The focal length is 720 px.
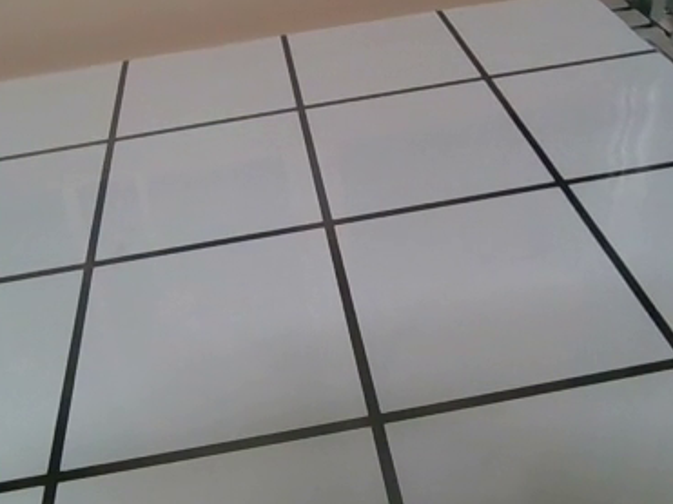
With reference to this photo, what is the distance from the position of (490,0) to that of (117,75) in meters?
0.250

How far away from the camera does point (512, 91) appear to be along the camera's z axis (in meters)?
0.368

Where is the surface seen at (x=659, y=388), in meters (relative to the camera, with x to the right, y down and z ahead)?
(0.099, 0.042, 0.222)

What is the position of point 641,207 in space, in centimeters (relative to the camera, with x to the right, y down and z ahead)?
(12.2, -1.8, 28.8)

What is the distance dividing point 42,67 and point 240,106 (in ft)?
0.542

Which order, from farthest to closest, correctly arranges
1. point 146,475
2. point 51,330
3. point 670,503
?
point 51,330
point 146,475
point 670,503

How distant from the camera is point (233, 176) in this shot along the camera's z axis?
33.3 cm

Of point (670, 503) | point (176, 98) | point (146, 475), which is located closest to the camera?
point (670, 503)

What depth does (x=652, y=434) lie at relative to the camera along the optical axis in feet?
0.691

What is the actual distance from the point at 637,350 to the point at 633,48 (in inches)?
8.79

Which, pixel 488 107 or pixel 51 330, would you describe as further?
pixel 488 107

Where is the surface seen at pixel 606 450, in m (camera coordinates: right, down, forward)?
(0.077, 0.057, 0.208)

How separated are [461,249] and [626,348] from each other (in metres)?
0.072

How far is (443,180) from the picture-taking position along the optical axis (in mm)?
315

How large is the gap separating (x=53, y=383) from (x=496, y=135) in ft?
0.724

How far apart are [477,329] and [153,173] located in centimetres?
17.8

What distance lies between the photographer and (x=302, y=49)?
1.414ft

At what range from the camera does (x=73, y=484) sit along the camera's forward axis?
0.215 meters

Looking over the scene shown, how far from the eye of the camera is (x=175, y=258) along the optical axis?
0.291m

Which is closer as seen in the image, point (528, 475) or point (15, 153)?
point (528, 475)

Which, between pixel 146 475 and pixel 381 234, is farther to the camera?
pixel 381 234

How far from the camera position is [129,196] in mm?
329

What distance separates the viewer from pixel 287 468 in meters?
0.213
